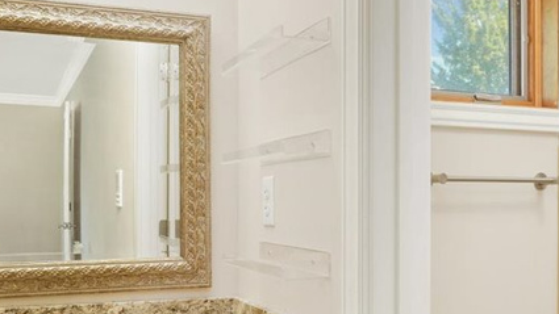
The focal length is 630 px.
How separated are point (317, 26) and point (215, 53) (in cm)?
53

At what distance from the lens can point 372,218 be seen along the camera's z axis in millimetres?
1075

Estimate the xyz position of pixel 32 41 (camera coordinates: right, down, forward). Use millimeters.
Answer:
(-608, -280, 1556)

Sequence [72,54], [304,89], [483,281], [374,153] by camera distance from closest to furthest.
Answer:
[374,153] → [304,89] → [72,54] → [483,281]

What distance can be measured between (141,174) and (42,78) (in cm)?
33

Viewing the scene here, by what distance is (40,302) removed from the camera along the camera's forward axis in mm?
1515

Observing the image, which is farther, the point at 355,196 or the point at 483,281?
the point at 483,281

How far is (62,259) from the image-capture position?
1.54 meters

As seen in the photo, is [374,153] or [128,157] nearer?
[374,153]

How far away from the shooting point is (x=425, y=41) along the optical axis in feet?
3.71

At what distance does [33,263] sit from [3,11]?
2.00ft

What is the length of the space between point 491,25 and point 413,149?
48.7 inches

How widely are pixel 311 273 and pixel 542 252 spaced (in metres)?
1.14

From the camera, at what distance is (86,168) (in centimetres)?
157

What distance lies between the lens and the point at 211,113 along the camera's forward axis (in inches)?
66.8

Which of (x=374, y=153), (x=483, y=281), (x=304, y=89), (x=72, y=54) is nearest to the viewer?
(x=374, y=153)

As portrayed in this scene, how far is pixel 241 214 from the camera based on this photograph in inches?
65.5

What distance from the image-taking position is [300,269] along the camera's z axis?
49.8 inches

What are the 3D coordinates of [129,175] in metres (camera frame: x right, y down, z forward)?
(-0.39, 0.05, 1.61)

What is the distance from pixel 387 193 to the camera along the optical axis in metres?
1.08

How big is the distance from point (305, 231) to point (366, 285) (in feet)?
0.80

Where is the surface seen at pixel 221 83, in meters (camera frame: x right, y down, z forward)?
(-0.16, -0.19, 1.71)
